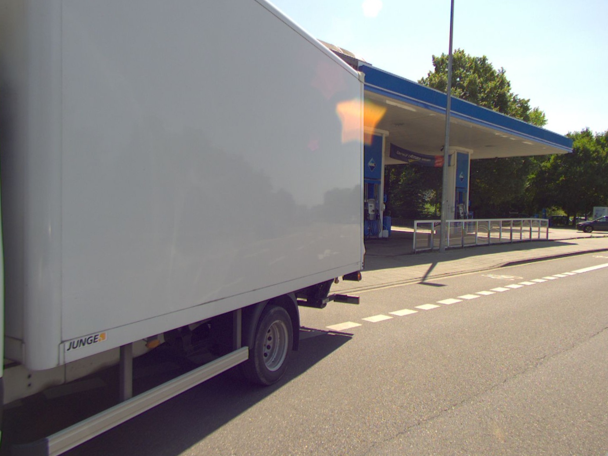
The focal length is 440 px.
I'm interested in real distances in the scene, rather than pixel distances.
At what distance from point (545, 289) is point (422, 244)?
8658 mm

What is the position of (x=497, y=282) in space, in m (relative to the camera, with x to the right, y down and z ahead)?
(4.39, 1.18, 10.06)

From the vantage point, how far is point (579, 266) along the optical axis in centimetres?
1342

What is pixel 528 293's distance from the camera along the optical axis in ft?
28.6

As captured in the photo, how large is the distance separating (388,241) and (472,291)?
10.0 meters

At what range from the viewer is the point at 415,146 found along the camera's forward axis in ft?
80.1

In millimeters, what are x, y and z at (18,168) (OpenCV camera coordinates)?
(-1424, -287, 2128)

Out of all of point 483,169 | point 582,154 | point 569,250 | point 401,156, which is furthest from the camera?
point 582,154

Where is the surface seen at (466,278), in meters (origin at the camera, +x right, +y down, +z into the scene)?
(3.94, 1.16, 10.70)

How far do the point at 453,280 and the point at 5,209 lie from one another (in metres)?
9.66

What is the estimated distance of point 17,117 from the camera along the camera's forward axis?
6.96ft

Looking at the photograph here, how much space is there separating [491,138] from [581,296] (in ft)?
45.5

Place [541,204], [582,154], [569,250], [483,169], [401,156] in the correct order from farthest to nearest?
[541,204] → [582,154] → [483,169] → [401,156] → [569,250]

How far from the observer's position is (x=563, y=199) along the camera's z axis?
5086cm

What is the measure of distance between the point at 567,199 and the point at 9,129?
195 feet

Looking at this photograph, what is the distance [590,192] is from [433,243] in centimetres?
4563

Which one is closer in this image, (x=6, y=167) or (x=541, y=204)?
(x=6, y=167)

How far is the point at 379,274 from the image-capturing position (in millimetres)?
10549

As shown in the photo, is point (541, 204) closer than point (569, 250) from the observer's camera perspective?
No

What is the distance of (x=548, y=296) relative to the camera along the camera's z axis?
842 centimetres

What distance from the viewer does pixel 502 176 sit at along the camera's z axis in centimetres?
3896

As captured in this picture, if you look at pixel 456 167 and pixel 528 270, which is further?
pixel 456 167

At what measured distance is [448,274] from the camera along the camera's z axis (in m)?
11.2
